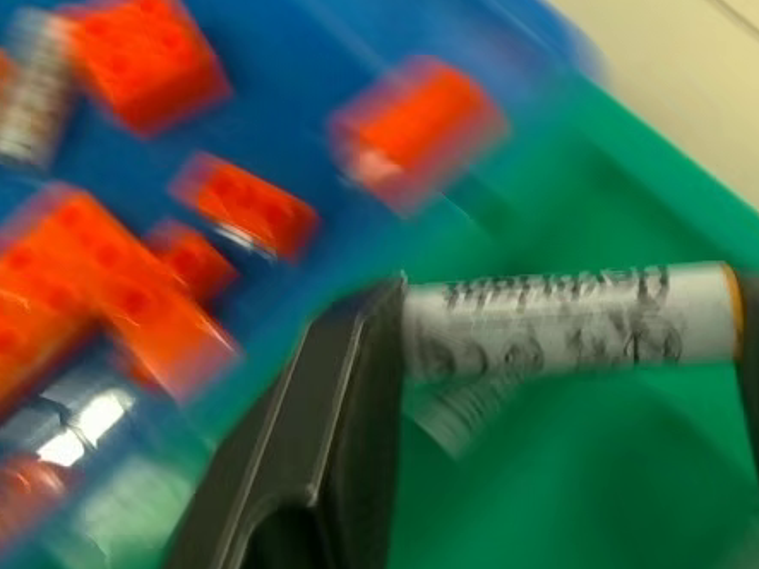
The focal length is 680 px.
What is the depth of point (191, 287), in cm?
17.0
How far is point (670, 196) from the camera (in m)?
0.16
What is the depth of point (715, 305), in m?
0.09
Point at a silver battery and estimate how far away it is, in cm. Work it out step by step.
Position in the image: (17, 131)
Edges: (6, 163), (60, 17)
Size in pixels = √((60 - 6)² + (163 - 17)²) = 156 px
True size ≈ 4.6 cm
Depth = focal length · true size / size in pixels = 680 · 4.6 / 156 = 20.1 cm
